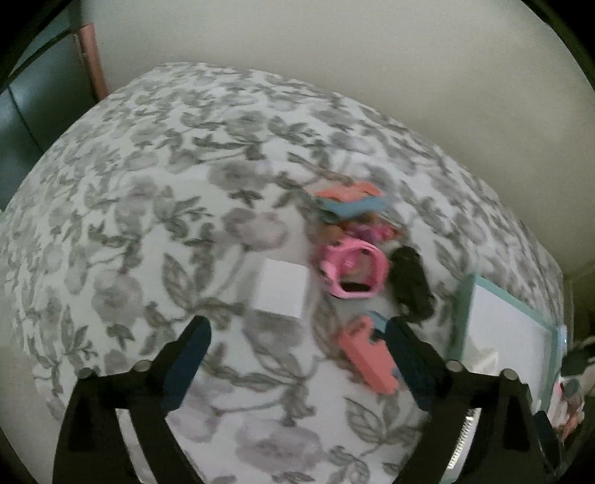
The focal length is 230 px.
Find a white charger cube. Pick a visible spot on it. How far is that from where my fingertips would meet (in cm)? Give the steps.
Where the fingertips would meet: pixel (296, 315), depth ≈ 13.1 cm
White charger cube: pixel (282, 293), depth ≈ 17.6 cm
Forward = object depth - fingertip depth = 17.6 - 13.1 = 4.5 cm
Right of the fingertips ≈ -1.1 cm
Down from the fingertips ≈ -0.6 cm
Distance = √(forward² + right² + down²) = √(4.5² + (-1.1)² + (-0.6)²) = 4.7 cm
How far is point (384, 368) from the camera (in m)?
0.16
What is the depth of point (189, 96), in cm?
32.9
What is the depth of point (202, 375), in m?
0.16
